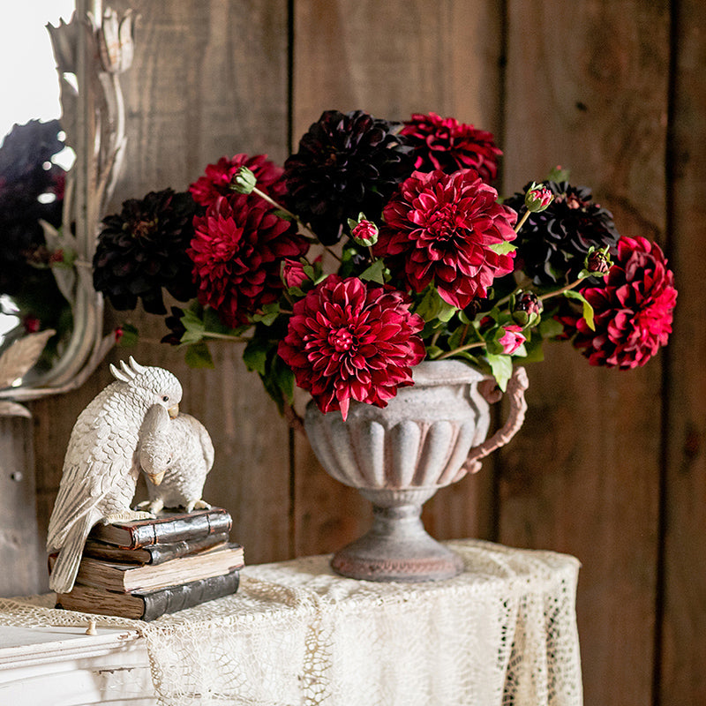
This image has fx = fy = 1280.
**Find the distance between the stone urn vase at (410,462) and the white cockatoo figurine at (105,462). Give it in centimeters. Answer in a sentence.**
A straight line from the stone urn vase at (410,462) to the white cockatoo figurine at (105,462) would be 26.0 cm long.

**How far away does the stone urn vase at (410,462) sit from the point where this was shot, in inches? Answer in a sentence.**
The estimated depth of the stone urn vase at (410,462) from the camera is 43.4 in.

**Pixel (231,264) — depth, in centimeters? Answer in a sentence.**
From the viewpoint of this photo, pixel (231,264) is 105.8 cm away.

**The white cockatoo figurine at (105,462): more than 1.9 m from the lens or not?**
No.

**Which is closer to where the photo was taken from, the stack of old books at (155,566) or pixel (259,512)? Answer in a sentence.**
Of the stack of old books at (155,566) and pixel (259,512), the one in front from the camera's view is the stack of old books at (155,566).

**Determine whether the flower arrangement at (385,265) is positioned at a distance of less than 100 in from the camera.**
Yes.

